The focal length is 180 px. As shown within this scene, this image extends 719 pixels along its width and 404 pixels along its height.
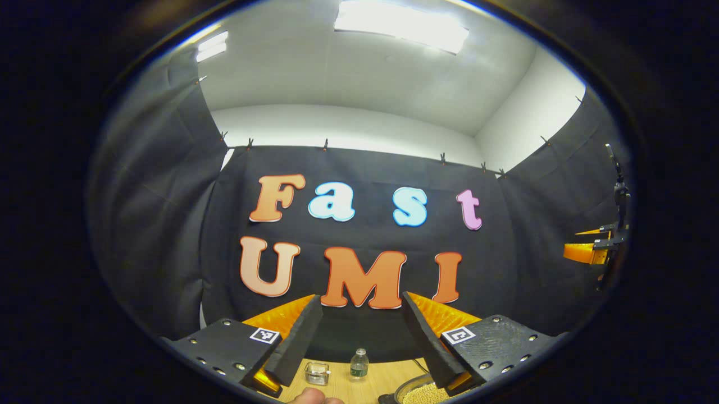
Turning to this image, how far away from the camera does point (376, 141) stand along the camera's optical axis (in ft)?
7.29

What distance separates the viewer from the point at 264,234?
787 mm

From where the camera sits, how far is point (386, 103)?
232.8 cm

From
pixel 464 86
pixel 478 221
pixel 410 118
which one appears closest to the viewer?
pixel 478 221

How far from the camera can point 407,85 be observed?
190.3cm

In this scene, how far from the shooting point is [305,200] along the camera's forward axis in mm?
897

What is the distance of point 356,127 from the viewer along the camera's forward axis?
2.28 meters

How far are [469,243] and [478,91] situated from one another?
268.0cm

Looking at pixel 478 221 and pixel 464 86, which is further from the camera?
pixel 464 86

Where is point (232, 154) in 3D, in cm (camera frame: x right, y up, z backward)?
(-91.8, 41.8, -102.0)

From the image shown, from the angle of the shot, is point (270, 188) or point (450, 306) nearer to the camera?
point (450, 306)

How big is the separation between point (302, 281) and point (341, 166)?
71.1 cm

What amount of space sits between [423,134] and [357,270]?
95.15 inches

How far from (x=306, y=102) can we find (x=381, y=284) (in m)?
2.95

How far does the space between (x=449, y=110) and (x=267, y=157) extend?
2.78m

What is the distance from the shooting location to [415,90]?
1986 millimetres

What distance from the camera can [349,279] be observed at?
2.297ft

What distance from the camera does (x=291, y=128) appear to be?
6.911 ft

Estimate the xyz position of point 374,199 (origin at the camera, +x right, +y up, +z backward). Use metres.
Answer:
(0.078, 0.033, -0.893)

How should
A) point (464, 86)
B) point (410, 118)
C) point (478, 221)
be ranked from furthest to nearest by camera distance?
point (410, 118) > point (464, 86) > point (478, 221)

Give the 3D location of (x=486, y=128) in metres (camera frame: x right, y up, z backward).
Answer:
(2.171, 1.500, -2.232)

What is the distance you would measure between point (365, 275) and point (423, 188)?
0.56 metres
